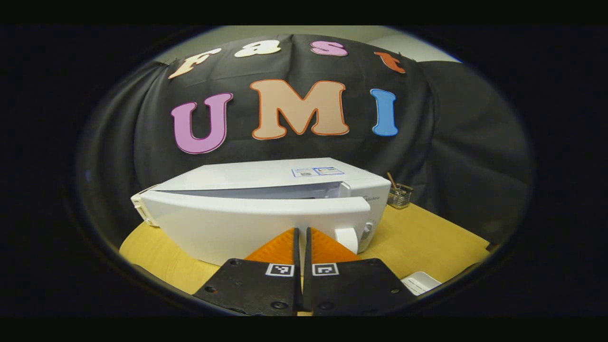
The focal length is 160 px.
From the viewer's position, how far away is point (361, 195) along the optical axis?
20.1 cm

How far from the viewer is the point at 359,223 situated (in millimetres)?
155

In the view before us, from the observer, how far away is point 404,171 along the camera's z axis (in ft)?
1.998

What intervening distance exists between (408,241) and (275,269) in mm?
421

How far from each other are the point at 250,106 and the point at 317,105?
0.809 feet

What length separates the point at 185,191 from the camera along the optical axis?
0.586ft

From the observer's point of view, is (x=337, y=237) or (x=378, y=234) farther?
(x=378, y=234)

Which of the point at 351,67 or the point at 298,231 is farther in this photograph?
the point at 351,67

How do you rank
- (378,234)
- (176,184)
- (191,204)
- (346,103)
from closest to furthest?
(191,204) < (176,184) < (378,234) < (346,103)

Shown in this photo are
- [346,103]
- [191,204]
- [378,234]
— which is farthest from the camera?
[346,103]

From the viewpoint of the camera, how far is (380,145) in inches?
24.51

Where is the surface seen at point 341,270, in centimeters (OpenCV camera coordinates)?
(2.2, 6.3, 6.9)

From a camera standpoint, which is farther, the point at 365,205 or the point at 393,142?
the point at 393,142

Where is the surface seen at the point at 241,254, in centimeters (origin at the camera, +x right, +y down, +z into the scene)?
(-8.5, 12.4, 16.7)

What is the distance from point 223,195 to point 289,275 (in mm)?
162

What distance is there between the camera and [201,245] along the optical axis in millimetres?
163

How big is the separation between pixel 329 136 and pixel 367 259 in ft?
1.781

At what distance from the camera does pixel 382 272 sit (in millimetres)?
60

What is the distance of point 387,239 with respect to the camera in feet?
1.119

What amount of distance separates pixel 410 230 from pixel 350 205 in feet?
1.283

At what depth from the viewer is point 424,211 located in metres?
0.457

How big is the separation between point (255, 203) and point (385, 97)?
2.329 feet

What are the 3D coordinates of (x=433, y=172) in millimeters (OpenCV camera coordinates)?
(636, -10, 540)
